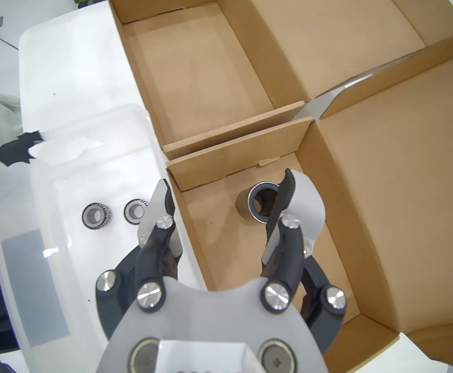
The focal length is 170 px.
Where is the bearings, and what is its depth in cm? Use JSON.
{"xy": [95, 215], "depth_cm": 24.3}
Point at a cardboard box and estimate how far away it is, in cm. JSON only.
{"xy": [371, 159], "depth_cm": 19.7}
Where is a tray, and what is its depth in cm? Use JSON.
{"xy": [89, 124], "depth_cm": 18.2}
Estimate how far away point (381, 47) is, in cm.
21.6
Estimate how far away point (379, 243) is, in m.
0.195
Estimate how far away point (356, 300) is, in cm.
24.9
